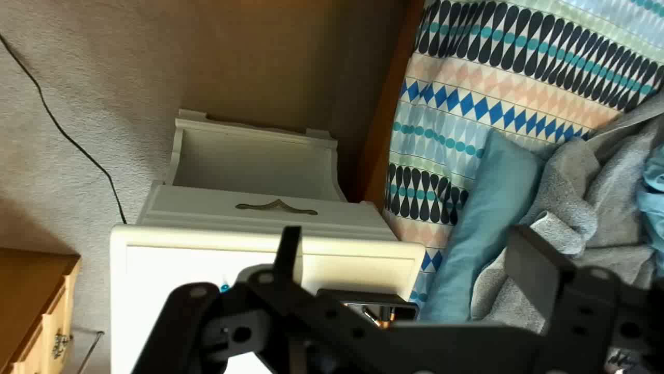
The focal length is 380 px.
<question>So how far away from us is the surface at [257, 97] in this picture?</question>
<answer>1.115 m</answer>
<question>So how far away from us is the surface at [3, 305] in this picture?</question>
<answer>0.957 m</answer>
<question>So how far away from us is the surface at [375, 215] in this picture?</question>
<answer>0.720 m</answer>
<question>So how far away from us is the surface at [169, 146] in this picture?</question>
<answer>1.105 m</answer>
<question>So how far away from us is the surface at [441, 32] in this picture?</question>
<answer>0.686 m</answer>
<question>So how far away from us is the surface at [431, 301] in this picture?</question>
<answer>0.671 m</answer>
